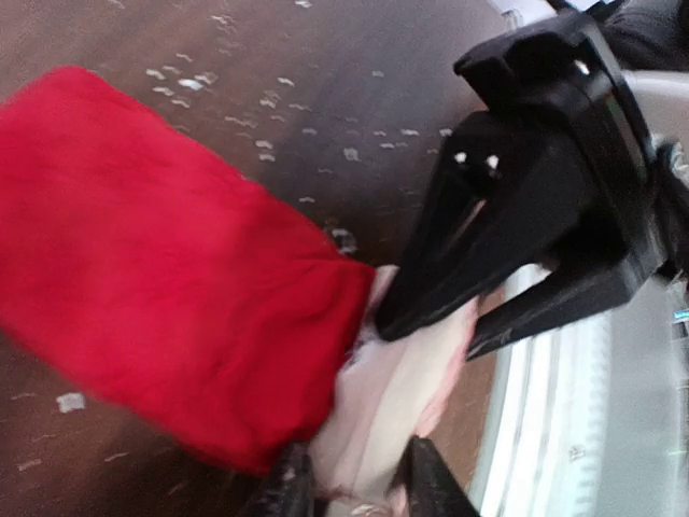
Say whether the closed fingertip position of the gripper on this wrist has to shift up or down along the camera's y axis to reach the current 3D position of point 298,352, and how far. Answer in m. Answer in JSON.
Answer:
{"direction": "up", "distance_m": 0.027}

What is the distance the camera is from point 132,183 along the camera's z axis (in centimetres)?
9.7

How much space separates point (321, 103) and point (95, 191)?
0.358 feet

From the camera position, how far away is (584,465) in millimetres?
183

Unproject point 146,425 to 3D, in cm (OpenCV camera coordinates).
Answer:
(-6.1, 4.6, 8.7)

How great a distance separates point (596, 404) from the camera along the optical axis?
0.209m

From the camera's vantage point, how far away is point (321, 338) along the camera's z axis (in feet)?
0.368

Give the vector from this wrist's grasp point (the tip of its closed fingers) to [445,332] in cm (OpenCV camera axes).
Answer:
(2.5, -3.4, 0.8)

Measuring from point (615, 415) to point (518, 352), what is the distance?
14.6 centimetres

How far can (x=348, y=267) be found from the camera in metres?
0.126

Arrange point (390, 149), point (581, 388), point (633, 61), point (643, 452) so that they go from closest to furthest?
1. point (633, 61)
2. point (390, 149)
3. point (581, 388)
4. point (643, 452)

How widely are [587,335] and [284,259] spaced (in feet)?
0.749

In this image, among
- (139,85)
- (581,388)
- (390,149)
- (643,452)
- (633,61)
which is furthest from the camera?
(643,452)

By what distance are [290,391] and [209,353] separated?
0.026 meters

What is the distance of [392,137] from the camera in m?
0.178

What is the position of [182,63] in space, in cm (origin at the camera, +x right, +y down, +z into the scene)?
(-7.4, -8.9, 12.7)

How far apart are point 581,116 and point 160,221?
11.8 centimetres

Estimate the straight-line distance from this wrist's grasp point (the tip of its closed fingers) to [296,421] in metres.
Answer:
0.021

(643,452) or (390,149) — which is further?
(643,452)

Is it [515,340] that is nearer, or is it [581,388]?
[515,340]

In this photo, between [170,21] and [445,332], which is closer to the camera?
[445,332]

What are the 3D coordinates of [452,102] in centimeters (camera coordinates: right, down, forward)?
(6.7, -11.3, 22.5)

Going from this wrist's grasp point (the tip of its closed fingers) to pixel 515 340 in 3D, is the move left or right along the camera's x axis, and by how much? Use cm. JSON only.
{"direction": "right", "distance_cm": 5.0}

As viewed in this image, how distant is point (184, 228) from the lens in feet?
0.332

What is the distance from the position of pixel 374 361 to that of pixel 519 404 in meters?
0.115

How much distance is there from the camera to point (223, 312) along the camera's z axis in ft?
0.335

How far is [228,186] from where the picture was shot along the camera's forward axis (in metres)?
0.114
